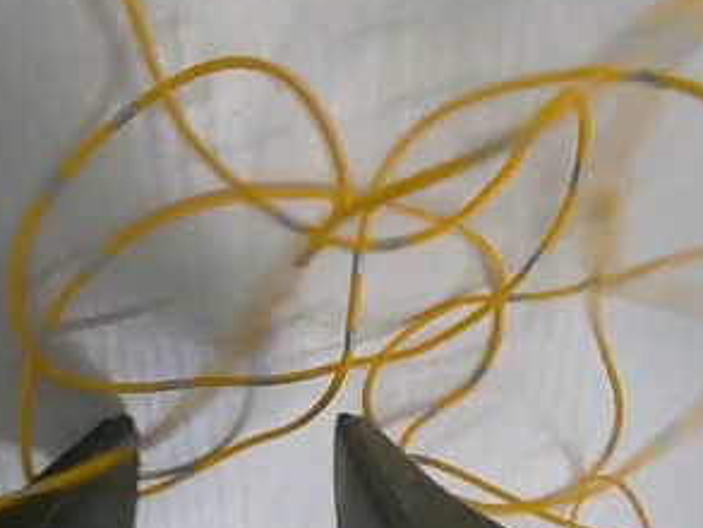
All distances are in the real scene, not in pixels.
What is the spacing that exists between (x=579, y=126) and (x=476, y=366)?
1.91 inches

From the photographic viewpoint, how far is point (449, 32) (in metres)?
0.14

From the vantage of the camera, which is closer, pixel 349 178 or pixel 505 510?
pixel 349 178

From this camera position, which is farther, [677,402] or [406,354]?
[677,402]

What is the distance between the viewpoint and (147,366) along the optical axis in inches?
5.63

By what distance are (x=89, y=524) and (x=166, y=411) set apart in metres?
0.05

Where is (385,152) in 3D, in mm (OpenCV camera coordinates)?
(4, -17, 147)

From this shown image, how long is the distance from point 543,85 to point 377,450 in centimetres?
6.7

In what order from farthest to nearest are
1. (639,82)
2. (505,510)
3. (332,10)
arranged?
(505,510)
(639,82)
(332,10)

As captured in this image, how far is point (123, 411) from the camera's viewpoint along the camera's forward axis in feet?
0.48

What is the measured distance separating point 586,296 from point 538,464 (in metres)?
0.04

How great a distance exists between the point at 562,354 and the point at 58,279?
10.7 cm

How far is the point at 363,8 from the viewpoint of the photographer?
133mm

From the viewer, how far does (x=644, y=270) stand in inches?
7.60

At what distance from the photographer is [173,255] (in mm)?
136

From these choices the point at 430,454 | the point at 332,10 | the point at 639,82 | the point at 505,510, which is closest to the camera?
the point at 332,10

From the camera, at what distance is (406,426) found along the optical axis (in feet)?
0.60

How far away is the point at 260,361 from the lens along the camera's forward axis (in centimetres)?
15.4

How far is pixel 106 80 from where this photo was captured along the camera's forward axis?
0.388 feet

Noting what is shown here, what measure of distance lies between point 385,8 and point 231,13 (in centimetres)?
2.3

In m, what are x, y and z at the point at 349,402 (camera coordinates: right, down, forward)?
(-0.001, 0.025, 0.170)

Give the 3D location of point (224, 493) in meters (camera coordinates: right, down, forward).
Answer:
(-0.024, 0.042, 0.166)

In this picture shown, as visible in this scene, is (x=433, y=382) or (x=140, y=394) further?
(x=433, y=382)
